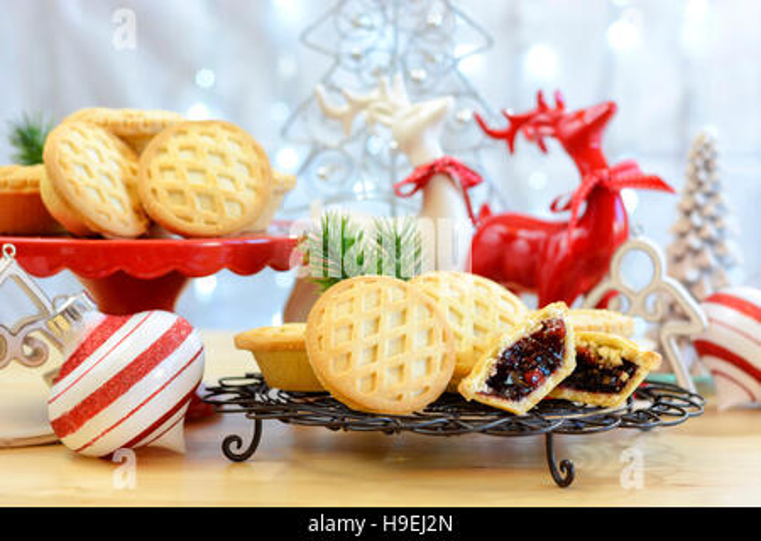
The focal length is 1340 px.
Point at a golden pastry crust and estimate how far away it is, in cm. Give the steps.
Position in the image: (379, 345)
Endpoints: (313, 306), (447, 382)
Span in the image = sqrt((447 - 313)^2 + (382 - 306)^2) = 154 px
Real span: about 7.1 cm
Depth = focal length * real span / span in the image = 1340 * 7.1 / 154 = 61.8 cm
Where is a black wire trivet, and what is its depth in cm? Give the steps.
Position in the image: (448, 415)
Endpoints: (205, 401), (699, 415)
Span in the image = sqrt((699 - 205)^2 + (415 - 401)^2) = 494 px
Real span: about 23.2 cm
Depth = focal length * real span / span in the image = 1340 * 23.2 / 494 = 62.9 cm
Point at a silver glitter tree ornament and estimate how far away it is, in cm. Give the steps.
Position in the image: (704, 225)
Endpoints: (702, 300), (704, 132)
Span in the image = sqrt((704 - 702)^2 + (300 - 132)^2) = 168 px
Real span: about 10.9 cm
Depth = focal length * real span / span in the image = 1340 * 10.9 / 168 = 86.9 cm
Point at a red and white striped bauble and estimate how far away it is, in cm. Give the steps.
Position in the image: (127, 384)
Endpoints: (61, 440), (193, 330)
Span in the image = sqrt((193 - 61)^2 + (440 - 330)^2) = 172 px
Real span: about 8.2 cm
Depth = focal length * real span / span in the image = 1340 * 8.2 / 172 = 63.9 cm
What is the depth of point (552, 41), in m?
1.165
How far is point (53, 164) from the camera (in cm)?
68.6
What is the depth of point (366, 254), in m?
0.679
